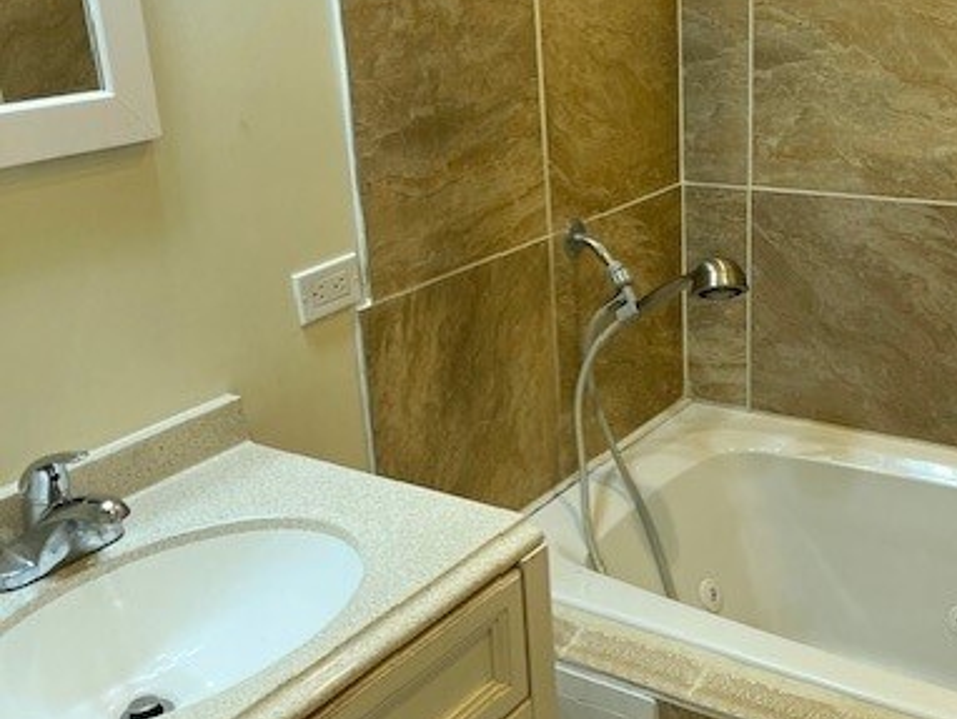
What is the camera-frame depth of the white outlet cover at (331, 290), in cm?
163.1
